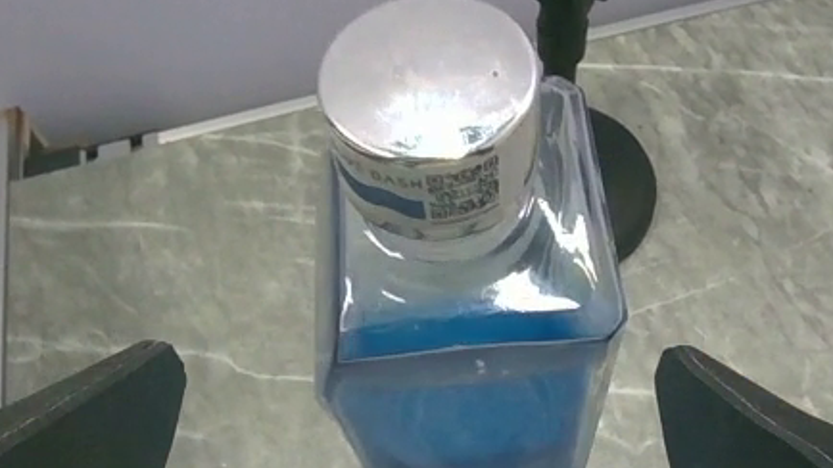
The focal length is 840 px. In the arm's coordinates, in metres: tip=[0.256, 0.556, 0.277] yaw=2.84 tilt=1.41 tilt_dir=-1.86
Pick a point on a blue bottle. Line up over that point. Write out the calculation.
Blue bottle: pixel (473, 311)
Where the gripper would land: (413, 365)
Error right in the picture: about 0.011 m
Error up in the picture: about 0.005 m
Picture right, in the arm's axes = (cos(yaw), sin(yaw)) = (cos(2.84), sin(2.84)) = (-0.955, 0.297)
Picture up, in the arm's axes = (-sin(yaw), cos(yaw)) = (-0.297, -0.955)
Move = error right * picture right + error up * picture up = 0.011 * (-0.955, 0.297) + 0.005 * (-0.297, -0.955) = (-0.012, -0.002) m
New position = tip + move = (0.256, 0.556) + (-0.012, -0.002) = (0.244, 0.554) m
Distance to move = sqrt((-0.012)^2 + (-0.002)^2) = 0.012 m
Already lined up (within 0.02 m)? 0.012 < 0.02, so yes
